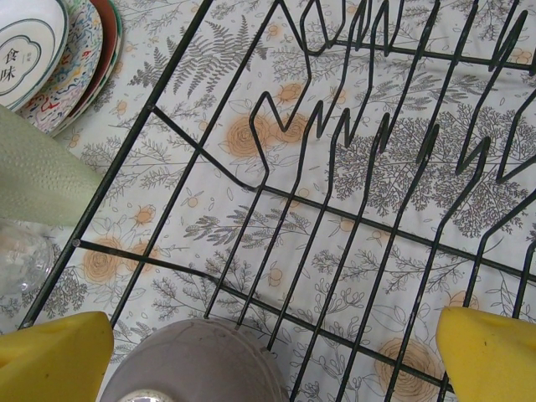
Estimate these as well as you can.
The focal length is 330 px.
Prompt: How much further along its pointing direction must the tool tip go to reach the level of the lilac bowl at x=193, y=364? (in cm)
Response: 4.8 cm

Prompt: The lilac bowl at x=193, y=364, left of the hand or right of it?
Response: left

